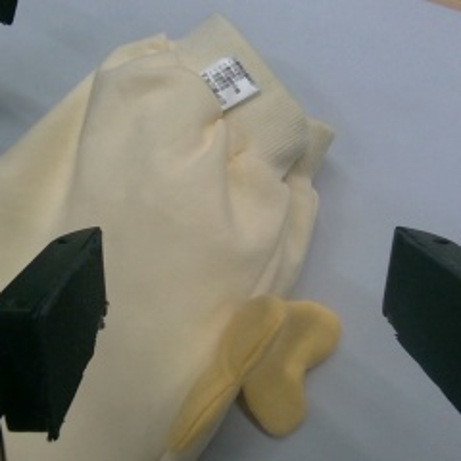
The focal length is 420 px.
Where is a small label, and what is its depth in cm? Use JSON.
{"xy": [225, 75], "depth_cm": 15.5}
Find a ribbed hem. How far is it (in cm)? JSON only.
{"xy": [267, 118], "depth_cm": 15.1}
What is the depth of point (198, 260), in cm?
13.1
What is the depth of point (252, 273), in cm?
13.3
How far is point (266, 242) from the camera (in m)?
0.135
